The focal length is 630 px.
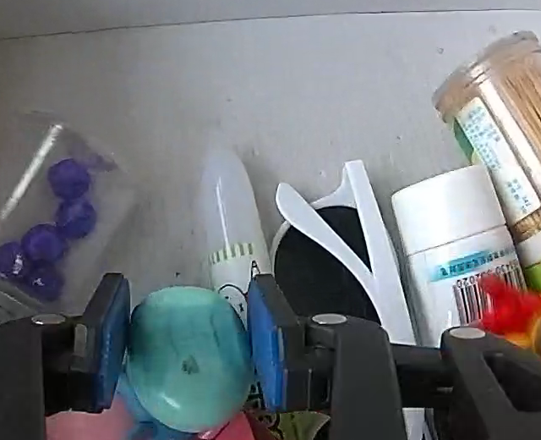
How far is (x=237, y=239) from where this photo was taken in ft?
0.622

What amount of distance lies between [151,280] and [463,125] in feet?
0.363

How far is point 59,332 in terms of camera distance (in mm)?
101

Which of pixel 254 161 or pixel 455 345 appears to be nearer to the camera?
pixel 455 345

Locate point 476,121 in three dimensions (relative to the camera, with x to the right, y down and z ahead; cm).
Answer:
(6.6, -3.0, 19.4)

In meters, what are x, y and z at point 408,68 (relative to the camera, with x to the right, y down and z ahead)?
(0.053, -0.056, 0.230)

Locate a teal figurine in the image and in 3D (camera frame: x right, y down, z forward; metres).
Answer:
(186,358), at (-0.017, 0.029, 0.131)

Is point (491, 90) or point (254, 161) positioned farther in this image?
point (254, 161)

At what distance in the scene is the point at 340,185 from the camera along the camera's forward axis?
213 mm

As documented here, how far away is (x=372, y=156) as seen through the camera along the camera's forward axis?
0.217 m

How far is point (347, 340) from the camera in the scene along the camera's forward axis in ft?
0.328

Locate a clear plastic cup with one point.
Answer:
[42, 218]

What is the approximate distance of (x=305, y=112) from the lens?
8.61 inches

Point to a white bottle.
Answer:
(452,235)

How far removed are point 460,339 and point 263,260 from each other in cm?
9.8

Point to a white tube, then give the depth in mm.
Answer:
(234,218), 192 mm

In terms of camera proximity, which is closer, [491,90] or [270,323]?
[270,323]

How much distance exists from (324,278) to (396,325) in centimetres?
2.8

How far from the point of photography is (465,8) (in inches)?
9.35

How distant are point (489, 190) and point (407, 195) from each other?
2.6cm

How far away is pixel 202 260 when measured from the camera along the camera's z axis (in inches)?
7.75
